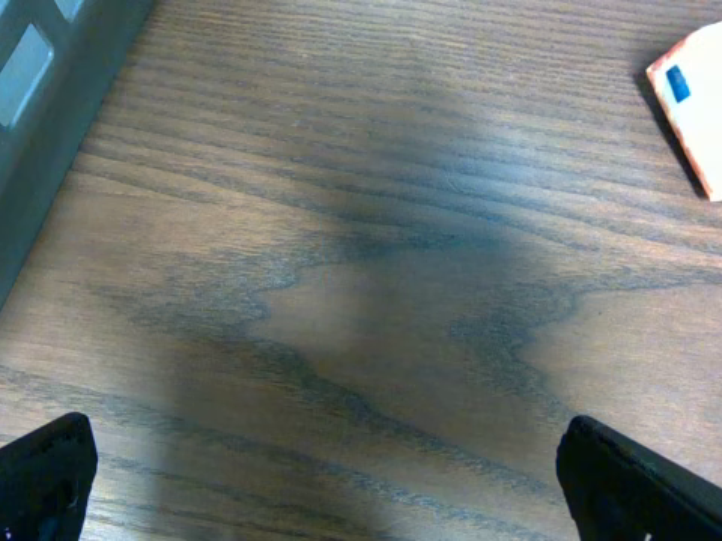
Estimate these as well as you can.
Range to the spot at pixel column 692, row 253? No need to be exact.
17 centimeters from the camera.

At what distance from the camera does the spot at pixel column 470, row 93 appear? No need to be exact.
Close to 18 centimeters.

Judging from the image, how far is the spot at pixel column 721, row 281 from the spot at pixel column 160, row 139? No need to be exact.
It comes to 20 centimeters.

How much distance separates the camera from the spot at pixel column 424, row 272? No need to be exact.
Its depth is about 16 centimeters.

Give me the difference in range between the spot at pixel column 160, row 139 and the spot at pixel column 136, row 395, the first being farther. No need to be exact.
The spot at pixel column 160, row 139 is 2 centimeters farther back.

Give the depth of the spot at pixel column 721, row 281 relative to the camera. No need to be exact.
The depth is 17 centimeters.

Checking: how far is the spot at pixel column 373, row 110 from my camera right now? No need to be exact.
Around 18 centimeters.

